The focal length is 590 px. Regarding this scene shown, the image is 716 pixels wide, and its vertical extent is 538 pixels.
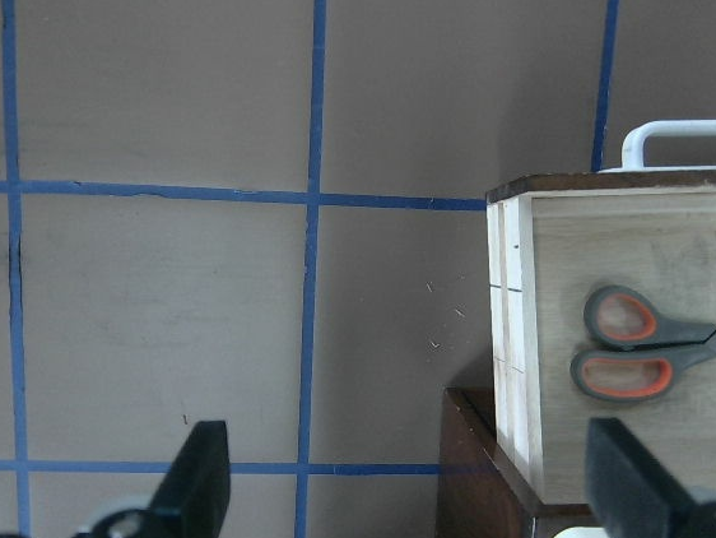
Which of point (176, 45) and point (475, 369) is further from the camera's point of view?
point (475, 369)

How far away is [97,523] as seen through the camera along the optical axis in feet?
0.340

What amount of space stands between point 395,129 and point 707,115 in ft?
0.900

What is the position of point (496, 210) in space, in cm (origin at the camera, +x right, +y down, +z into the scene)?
(10.1, -4.2, 42.8)

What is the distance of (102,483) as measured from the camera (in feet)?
1.653

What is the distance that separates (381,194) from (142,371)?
0.250m

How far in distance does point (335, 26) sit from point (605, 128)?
246mm

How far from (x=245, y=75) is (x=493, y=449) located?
0.347 m

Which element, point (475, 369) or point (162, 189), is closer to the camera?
point (162, 189)

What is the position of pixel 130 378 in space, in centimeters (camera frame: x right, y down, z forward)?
(-19.1, 9.1, 49.7)

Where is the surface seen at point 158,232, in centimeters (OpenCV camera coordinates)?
(-16.5, -3.0, 48.7)

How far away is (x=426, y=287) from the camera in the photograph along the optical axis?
509 mm

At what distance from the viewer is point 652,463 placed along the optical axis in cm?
12.3

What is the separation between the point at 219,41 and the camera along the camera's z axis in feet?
1.559

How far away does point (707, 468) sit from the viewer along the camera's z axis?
15.93 inches

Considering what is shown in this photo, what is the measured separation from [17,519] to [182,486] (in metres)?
0.491

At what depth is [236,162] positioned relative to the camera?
1.593ft

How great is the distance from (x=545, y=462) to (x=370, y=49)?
34.4cm

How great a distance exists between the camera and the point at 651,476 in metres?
0.118

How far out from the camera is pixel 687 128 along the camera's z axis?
47.6 centimetres
